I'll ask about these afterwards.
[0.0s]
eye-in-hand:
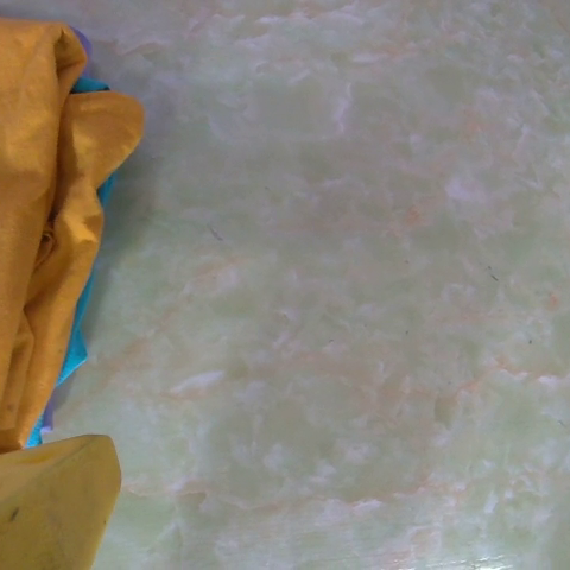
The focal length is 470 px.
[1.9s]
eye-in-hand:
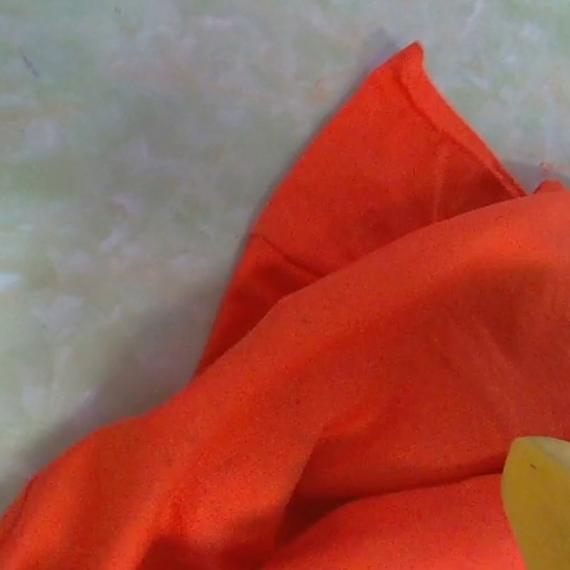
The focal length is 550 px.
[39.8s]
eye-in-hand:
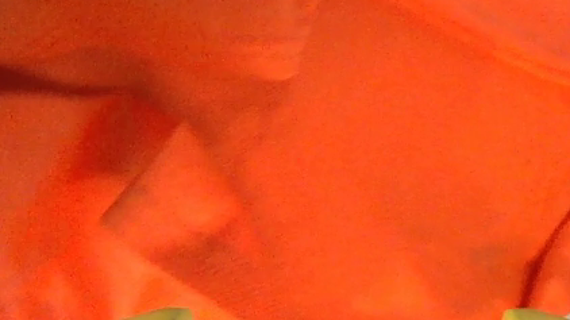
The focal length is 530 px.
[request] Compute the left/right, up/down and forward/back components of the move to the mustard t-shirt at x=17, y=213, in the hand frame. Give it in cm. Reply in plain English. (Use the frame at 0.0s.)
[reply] About 14.3 centimeters to the left, 0.2 centimeters up and 11.6 centimeters forward.
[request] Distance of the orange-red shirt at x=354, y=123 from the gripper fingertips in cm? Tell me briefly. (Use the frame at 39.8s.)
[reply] About 15.3 centimeters.
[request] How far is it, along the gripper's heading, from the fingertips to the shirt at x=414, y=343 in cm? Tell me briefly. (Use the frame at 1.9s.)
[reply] Estimated 12.6 centimeters.
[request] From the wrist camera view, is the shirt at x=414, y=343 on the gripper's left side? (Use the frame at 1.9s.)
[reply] no
